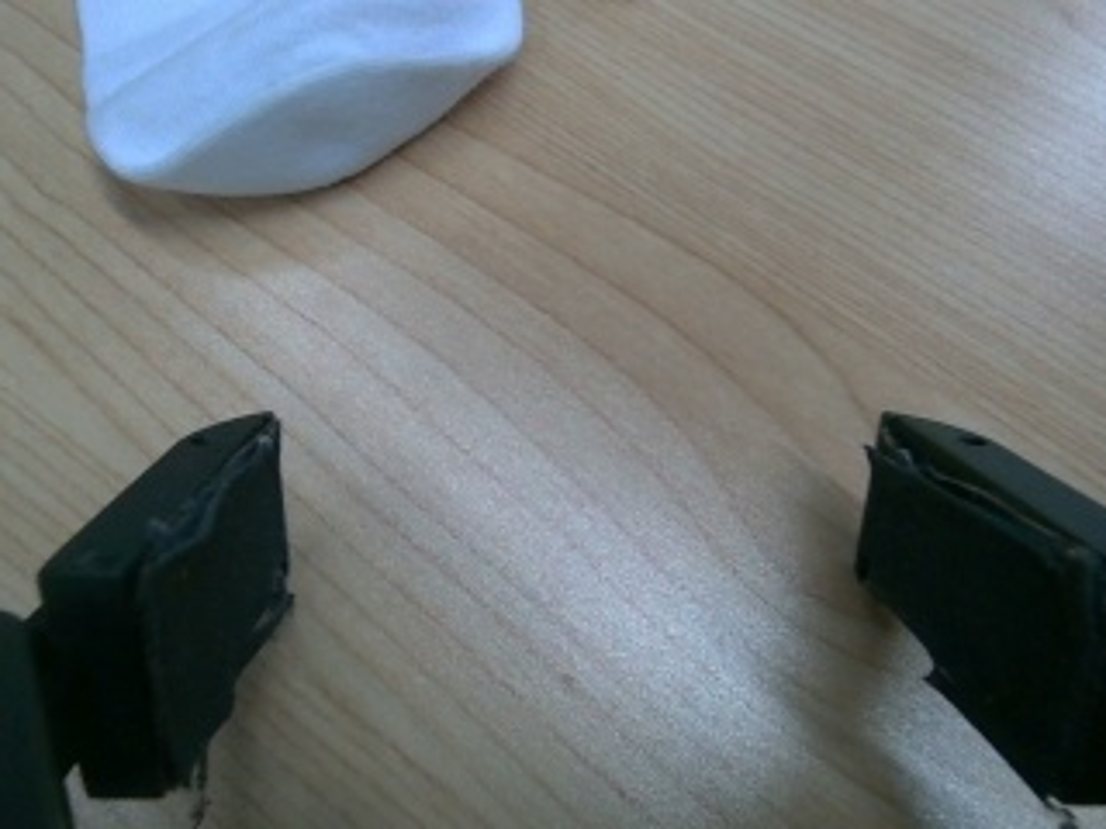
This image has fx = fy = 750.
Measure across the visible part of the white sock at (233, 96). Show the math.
True size: about 6.7 cm
Edge pixels: (88, 96), (457, 96)
Size in the image = 457 - 88 = 369 px
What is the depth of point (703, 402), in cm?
11.4
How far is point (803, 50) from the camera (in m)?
0.146
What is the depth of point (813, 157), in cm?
13.5
